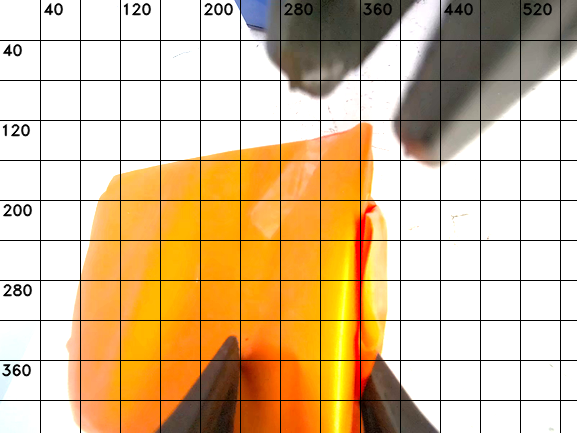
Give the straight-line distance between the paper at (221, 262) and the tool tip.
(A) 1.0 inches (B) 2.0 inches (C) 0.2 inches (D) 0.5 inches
B
